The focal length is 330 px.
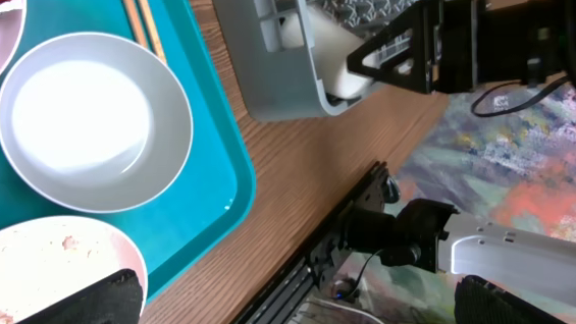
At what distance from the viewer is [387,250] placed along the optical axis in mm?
412

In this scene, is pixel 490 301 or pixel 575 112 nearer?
pixel 490 301

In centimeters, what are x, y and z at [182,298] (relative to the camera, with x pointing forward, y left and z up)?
(33.1, 10.5, -13.7)

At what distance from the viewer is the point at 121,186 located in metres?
0.261

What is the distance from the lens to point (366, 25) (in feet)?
1.623

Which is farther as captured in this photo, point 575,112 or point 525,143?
point 525,143

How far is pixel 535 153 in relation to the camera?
0.800 meters

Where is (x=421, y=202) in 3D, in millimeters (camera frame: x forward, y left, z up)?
(417, -171, -52)

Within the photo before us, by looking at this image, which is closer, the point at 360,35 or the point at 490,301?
the point at 490,301

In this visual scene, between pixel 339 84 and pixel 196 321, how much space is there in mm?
284

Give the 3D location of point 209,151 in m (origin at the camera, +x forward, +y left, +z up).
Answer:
(0.341, 0.080, 0.011)

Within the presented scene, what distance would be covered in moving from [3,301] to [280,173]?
0.918 feet

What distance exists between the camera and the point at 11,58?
0.209 meters

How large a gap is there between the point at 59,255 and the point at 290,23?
0.858 feet

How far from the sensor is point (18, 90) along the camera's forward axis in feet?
0.704

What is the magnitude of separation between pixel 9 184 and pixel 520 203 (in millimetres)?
1063

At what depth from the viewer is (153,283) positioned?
0.980 feet

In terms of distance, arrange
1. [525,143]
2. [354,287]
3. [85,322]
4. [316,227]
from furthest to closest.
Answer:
[354,287] → [525,143] → [316,227] → [85,322]

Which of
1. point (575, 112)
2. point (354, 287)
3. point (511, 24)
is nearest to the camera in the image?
point (511, 24)

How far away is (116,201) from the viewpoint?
0.244 metres

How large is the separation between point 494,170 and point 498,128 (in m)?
0.127

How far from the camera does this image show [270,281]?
42.1 centimetres

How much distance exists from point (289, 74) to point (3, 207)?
242 mm
